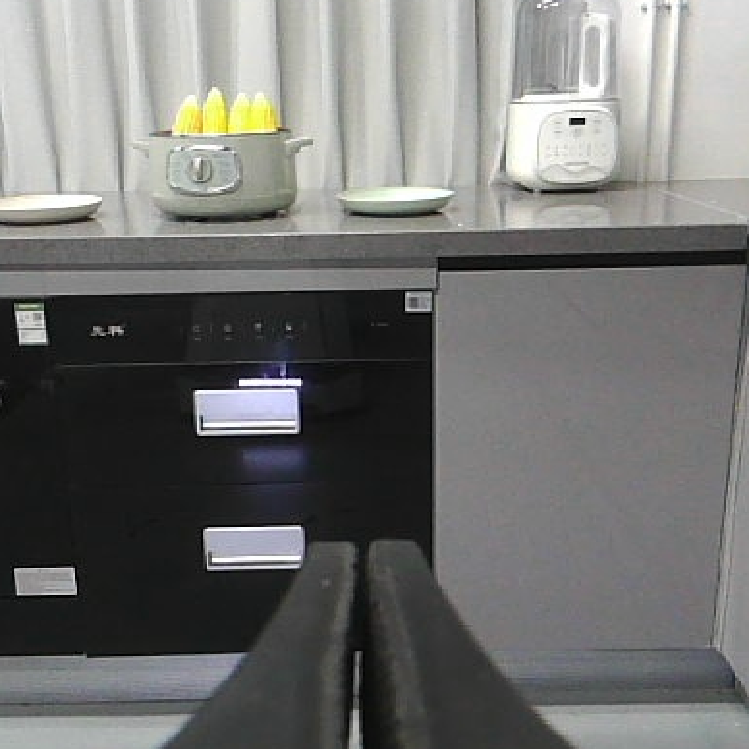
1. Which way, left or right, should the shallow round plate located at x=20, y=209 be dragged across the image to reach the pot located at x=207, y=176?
right
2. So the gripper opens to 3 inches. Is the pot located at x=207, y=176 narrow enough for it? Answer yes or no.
No
